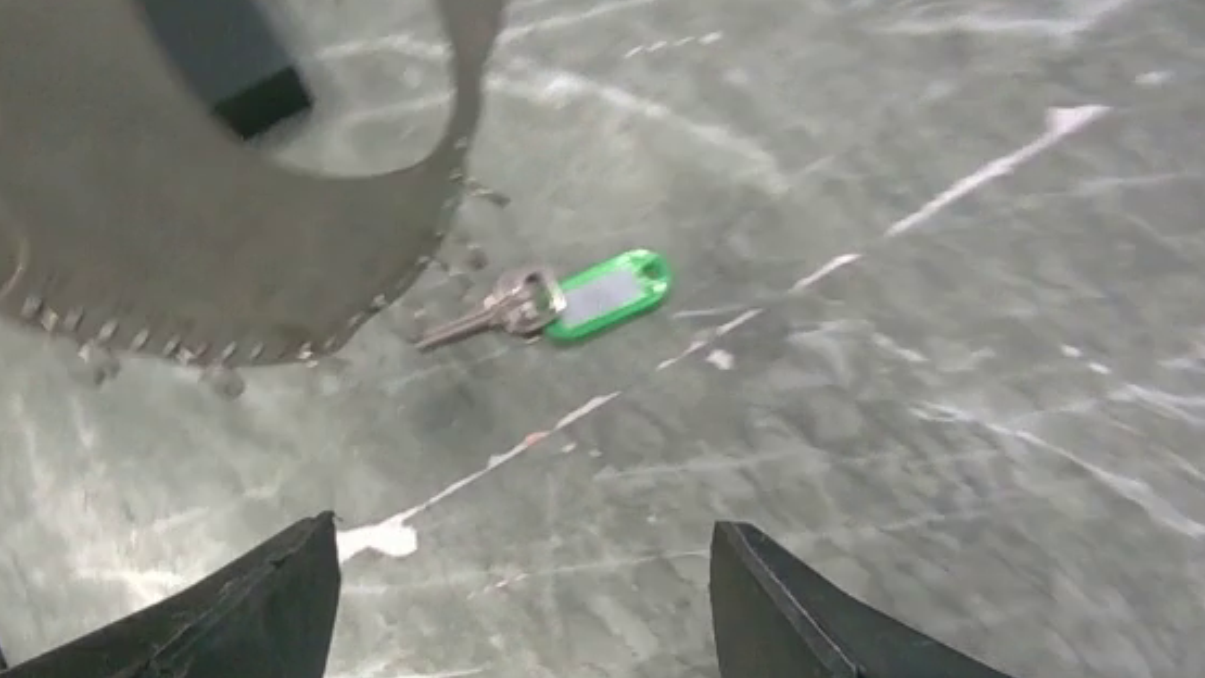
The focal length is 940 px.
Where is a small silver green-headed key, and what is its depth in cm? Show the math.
Location: (617, 287)
Edges: (551, 319), (666, 267)
Span in pixels = sqrt((666 - 551)**2 + (319 - 267)**2) = 126 px
True span ~ 4.4 cm
Distance from the camera = focal length * true span / span in pixels = 940 * 4.4 / 126 = 32.8 cm
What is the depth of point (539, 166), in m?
0.343
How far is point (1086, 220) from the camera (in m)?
0.336
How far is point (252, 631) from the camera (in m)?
0.108
